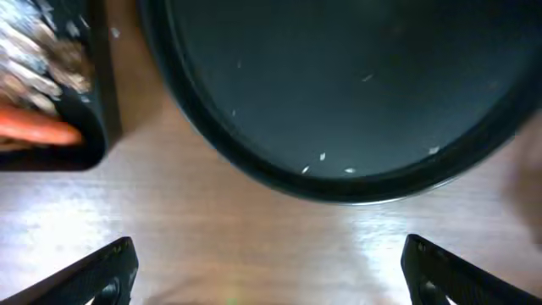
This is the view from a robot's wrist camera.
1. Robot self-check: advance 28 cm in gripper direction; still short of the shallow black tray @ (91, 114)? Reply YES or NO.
NO
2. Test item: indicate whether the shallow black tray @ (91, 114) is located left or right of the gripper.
I'd say left.
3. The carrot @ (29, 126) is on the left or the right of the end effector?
That's left.
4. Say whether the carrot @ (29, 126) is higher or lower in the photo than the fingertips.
In the photo, the carrot @ (29, 126) appears higher than the fingertips.
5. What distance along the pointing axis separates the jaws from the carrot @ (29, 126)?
That'd be 12.9 cm.
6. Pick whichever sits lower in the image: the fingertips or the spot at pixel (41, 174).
In the image, the fingertips appear lower than the spot at pixel (41, 174).
